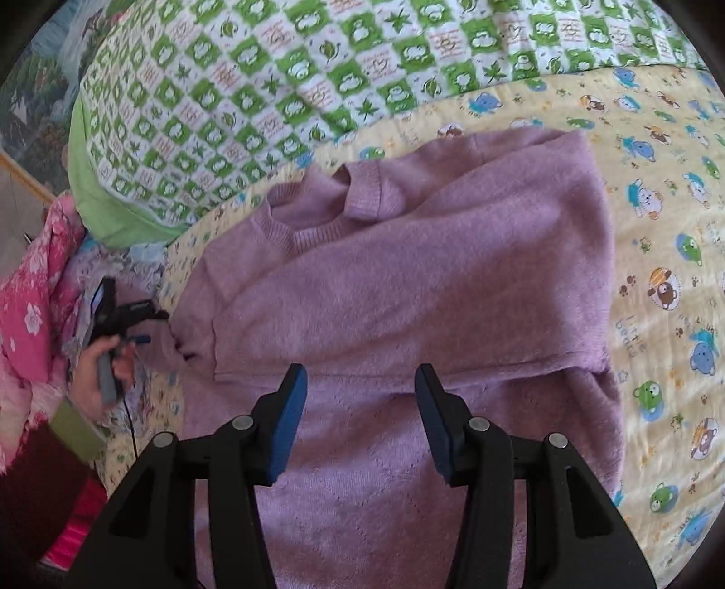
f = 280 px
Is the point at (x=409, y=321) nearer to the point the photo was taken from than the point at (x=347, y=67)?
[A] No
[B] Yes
B
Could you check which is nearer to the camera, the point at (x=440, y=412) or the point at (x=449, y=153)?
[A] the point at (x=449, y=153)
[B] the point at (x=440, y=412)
B
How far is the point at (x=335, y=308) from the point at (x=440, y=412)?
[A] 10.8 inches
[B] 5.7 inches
B
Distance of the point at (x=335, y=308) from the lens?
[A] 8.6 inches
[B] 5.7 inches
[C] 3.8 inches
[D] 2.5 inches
A
